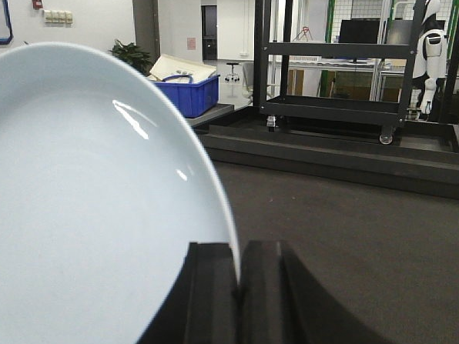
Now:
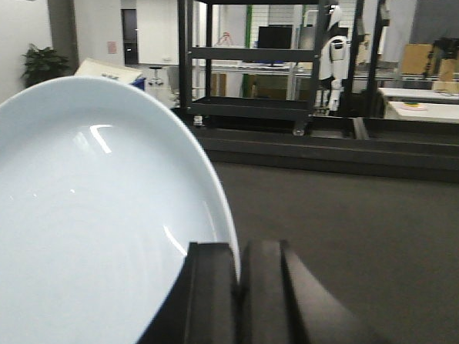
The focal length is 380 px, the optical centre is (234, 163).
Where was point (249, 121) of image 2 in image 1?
[327, 124]
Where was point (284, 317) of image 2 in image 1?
on the gripper
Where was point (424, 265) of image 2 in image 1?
out of view
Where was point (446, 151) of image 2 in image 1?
out of view
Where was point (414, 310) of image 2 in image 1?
out of view
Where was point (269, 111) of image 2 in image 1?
[352, 114]
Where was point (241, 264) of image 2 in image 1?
on the gripper
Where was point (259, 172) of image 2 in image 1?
[339, 188]
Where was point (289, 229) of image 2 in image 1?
[377, 268]
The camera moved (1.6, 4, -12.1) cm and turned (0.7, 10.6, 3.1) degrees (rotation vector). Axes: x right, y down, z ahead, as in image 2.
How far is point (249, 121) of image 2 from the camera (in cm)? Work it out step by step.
Match in image 1: (327, 124)
Lens distortion: small
Corrected for the turn = (327, 124) rotated by (-0.7, -10.6, -3.1) degrees = (253, 127)
Disparity in y = 127 - 121 = 6 px, too small to triangulate
Depth ≈ 205.1 cm
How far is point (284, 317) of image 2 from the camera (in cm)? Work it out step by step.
Match in image 1: it moves with the camera, so can't triangulate
Depth ≈ 8.3 cm
